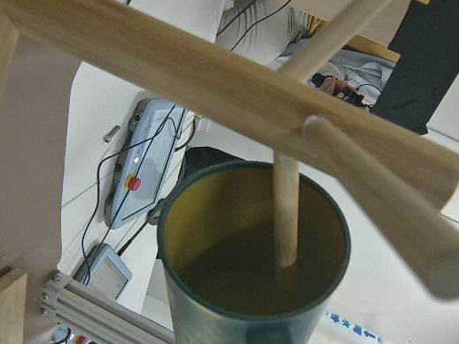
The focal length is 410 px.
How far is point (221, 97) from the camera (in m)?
0.13
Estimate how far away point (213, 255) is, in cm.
22.0
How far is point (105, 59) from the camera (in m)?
0.14
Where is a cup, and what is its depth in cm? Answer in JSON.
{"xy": [244, 329], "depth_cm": 14.1}
